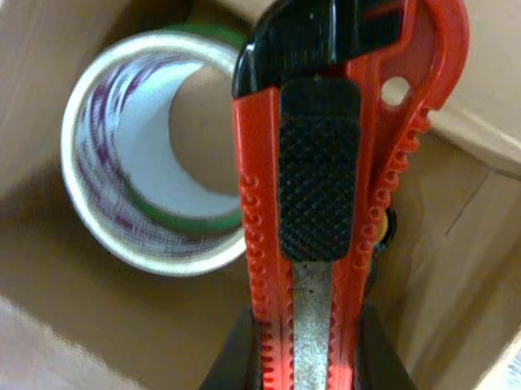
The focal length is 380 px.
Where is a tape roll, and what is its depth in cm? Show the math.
Position in the image: (133, 76)
Edges: (146, 33), (155, 273)
Apparent span = √((155 − 146)² + (273 − 33)²) = 240 px
Actual span ≈ 9.4 cm
Depth = focal length × actual span ÷ apparent span = 380 × 9.4 ÷ 240 = 14.9 cm
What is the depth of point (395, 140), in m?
0.07
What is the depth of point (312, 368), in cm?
8.6
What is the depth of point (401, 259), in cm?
21.4
